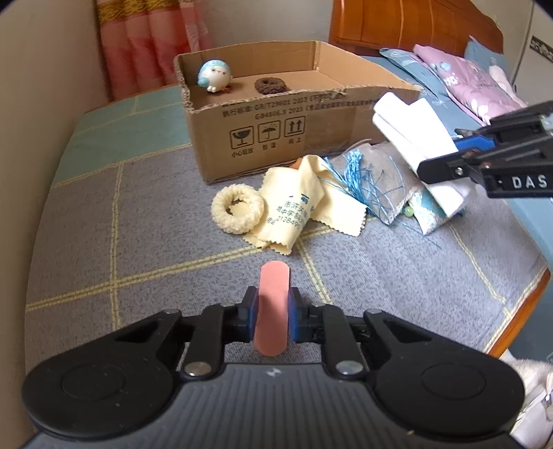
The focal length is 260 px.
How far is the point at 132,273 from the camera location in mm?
173

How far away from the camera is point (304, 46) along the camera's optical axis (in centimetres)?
36.6

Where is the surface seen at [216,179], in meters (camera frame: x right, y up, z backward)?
(-0.051, 0.048, -0.226)

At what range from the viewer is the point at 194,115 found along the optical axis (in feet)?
0.555

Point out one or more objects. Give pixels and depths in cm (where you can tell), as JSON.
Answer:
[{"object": "cream ring", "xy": [238, 208]}, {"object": "pink strip", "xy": [273, 307], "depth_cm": 15.0}, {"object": "blanket", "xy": [138, 241], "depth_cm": 19.0}]

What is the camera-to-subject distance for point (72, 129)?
1.043ft

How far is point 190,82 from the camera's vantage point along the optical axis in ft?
1.131

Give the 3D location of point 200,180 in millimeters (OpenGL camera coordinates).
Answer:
(-68, 48, -232)

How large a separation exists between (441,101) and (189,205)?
0.981 m

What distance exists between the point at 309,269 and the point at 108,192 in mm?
210

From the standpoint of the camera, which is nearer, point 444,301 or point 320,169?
point 444,301

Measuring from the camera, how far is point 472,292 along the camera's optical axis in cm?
16.8

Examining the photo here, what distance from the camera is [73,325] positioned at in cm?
14.2

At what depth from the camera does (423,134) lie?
0.157 metres

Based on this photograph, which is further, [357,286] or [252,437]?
[357,286]

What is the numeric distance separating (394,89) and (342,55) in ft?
0.570

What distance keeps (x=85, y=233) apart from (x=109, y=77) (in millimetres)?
621

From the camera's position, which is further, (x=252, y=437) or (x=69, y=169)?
(x=69, y=169)
